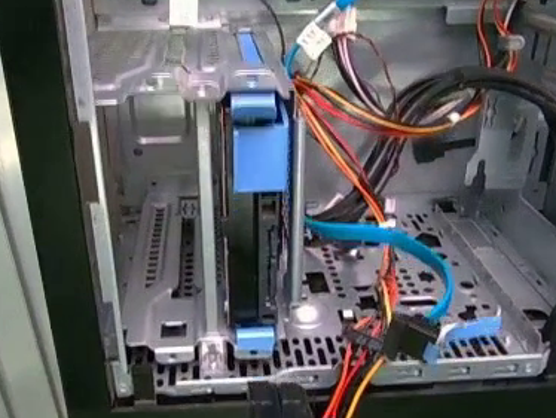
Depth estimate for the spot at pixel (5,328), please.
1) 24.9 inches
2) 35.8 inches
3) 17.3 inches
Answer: 3
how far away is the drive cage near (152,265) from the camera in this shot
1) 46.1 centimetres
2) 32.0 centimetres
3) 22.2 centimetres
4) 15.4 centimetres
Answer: 2
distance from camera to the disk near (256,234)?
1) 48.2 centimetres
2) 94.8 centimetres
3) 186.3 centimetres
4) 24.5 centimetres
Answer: 4
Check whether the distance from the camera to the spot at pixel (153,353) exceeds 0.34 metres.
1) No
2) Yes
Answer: 1
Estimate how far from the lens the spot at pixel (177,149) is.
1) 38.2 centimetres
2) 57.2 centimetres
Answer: 1
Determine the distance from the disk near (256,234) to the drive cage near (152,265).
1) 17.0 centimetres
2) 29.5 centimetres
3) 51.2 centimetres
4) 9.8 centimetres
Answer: 4
